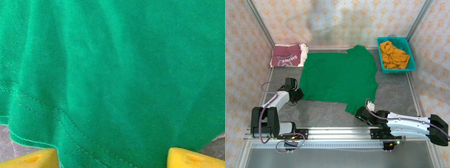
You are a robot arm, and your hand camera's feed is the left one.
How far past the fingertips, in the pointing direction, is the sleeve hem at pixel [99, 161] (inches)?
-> 0.3 inches
